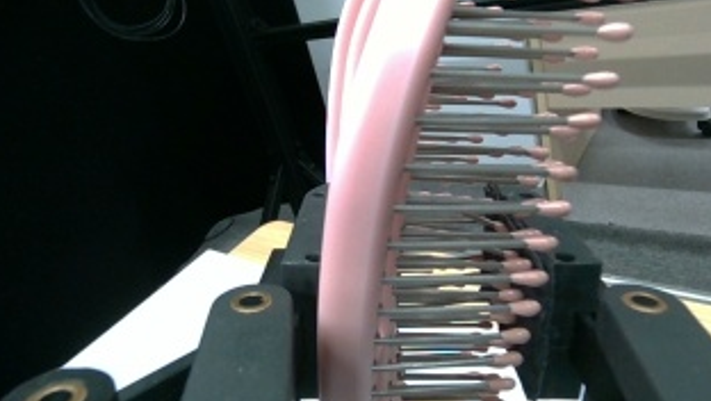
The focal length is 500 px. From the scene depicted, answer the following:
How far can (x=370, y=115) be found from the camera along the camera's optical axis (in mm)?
62

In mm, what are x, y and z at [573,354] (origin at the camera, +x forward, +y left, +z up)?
(80, -36, -25)

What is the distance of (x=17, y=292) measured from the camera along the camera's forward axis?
1148 millimetres

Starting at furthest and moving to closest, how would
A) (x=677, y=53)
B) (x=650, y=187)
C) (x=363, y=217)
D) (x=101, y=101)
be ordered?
(x=650, y=187) → (x=101, y=101) → (x=677, y=53) → (x=363, y=217)

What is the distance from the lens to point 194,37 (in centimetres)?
145.4

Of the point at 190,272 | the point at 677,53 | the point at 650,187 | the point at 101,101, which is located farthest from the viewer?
the point at 650,187

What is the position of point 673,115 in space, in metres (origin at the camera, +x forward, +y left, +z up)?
(1.618, -1.079, 0.290)

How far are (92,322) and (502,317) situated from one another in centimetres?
147.1

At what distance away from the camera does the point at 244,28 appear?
1.41 metres

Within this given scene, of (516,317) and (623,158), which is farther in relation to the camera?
(623,158)

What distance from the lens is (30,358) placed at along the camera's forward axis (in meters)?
1.20

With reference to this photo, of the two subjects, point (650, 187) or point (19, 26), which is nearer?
point (19, 26)

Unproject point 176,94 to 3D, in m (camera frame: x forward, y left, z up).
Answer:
(1.462, 0.521, 0.311)

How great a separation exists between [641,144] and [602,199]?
1.144 feet

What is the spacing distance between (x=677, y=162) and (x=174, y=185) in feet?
5.16

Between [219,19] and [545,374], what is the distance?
4.858ft

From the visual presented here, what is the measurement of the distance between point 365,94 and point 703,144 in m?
1.90

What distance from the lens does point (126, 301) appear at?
1415 millimetres

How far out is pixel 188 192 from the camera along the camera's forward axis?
5.056ft

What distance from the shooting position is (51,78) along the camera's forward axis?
1183 millimetres

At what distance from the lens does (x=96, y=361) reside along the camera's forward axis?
49.1 cm

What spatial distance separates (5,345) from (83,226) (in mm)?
307

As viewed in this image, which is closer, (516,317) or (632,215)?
(516,317)
